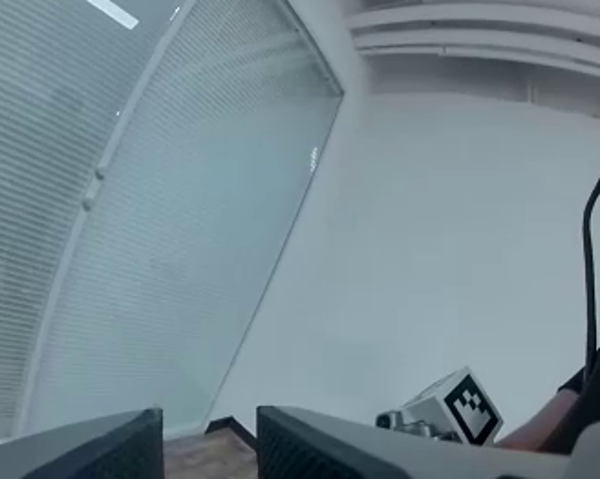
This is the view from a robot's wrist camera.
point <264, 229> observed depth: 1.56m.
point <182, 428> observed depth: 1.35m.
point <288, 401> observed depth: 1.61m.
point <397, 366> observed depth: 1.55m.
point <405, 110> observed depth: 1.98m.
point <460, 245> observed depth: 1.64m.
